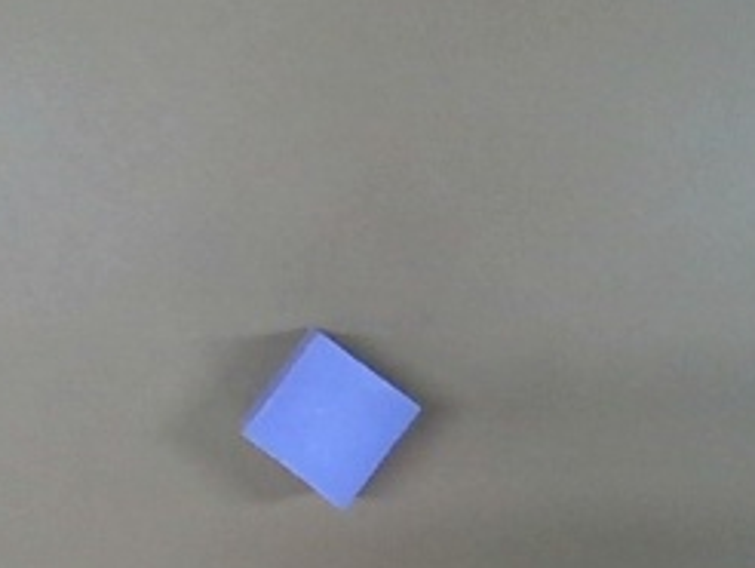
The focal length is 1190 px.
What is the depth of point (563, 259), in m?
0.601
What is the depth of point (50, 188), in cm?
60.2
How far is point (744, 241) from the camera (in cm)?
59.9
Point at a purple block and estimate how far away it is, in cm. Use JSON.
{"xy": [332, 419], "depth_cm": 55.1}
